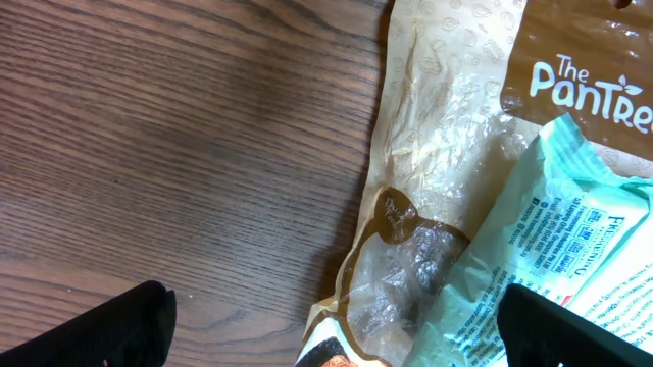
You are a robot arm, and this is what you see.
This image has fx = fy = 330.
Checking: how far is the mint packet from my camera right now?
3.5 inches
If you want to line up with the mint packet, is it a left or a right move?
Right
